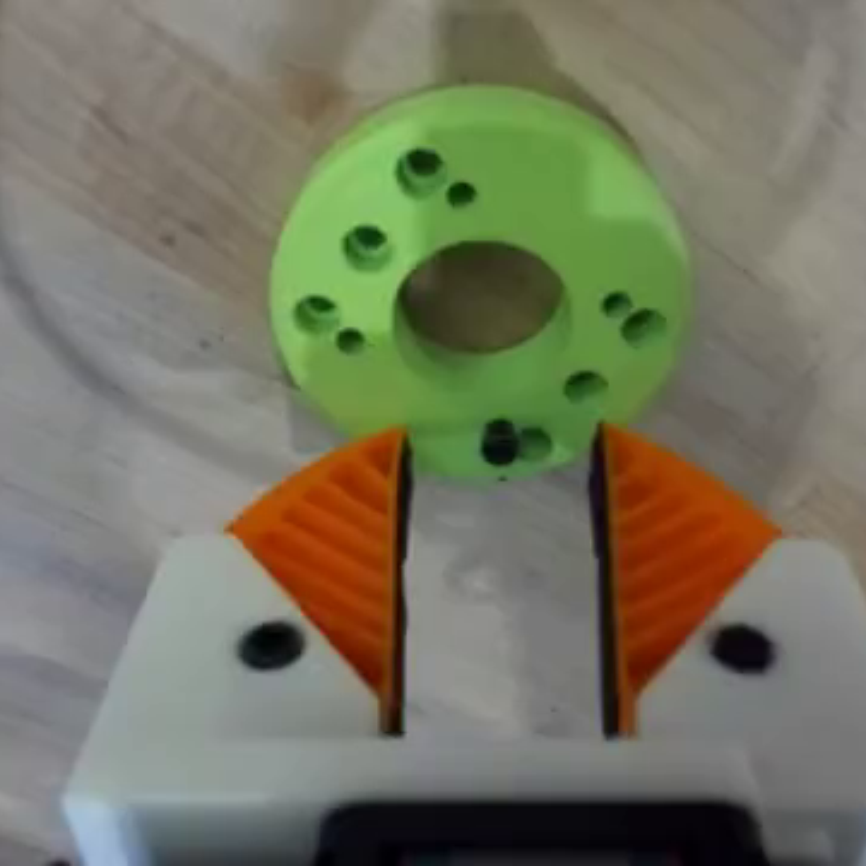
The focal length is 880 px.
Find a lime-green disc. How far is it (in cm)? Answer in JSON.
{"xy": [482, 164], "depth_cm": 16.6}
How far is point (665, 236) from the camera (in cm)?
17.6
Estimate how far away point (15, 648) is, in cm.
27.1
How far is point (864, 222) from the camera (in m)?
0.198
